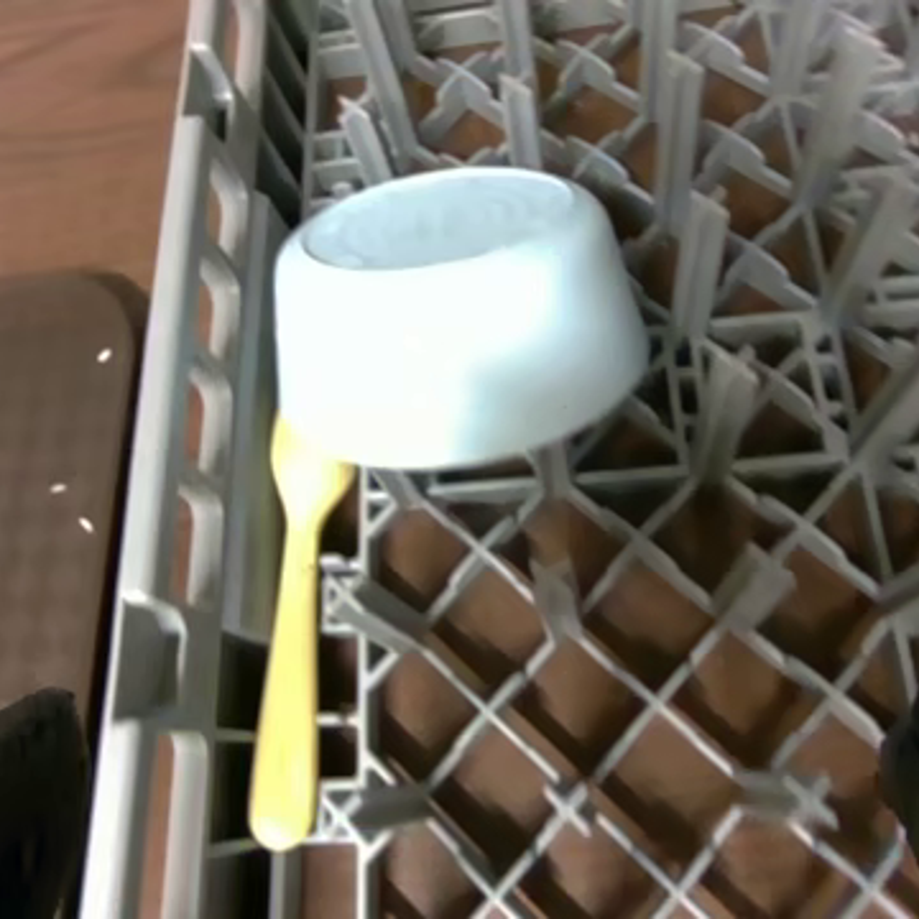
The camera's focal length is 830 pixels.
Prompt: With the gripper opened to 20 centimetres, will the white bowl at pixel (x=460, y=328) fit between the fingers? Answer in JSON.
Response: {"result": true}

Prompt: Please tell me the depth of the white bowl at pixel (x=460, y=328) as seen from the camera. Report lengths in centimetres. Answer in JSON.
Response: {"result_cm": 21.0}

